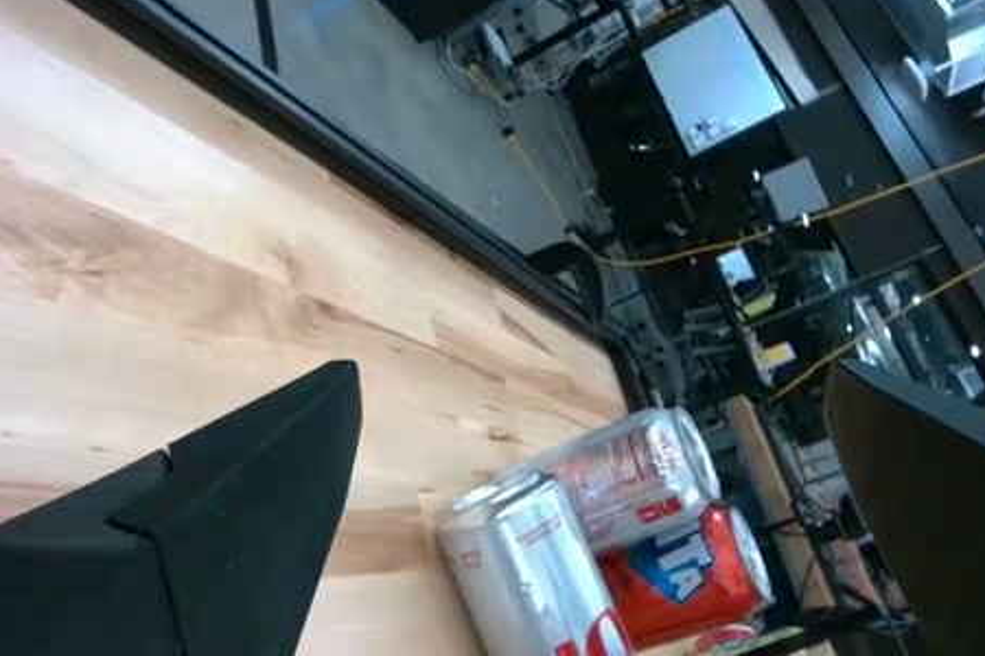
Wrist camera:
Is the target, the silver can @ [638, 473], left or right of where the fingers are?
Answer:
Pretty sure it's right.
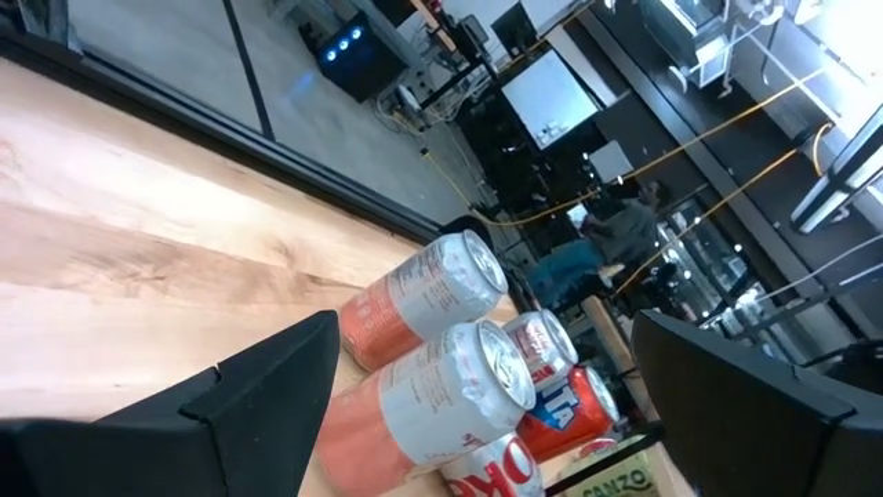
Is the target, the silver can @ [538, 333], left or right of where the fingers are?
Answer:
Pretty sure it's right.
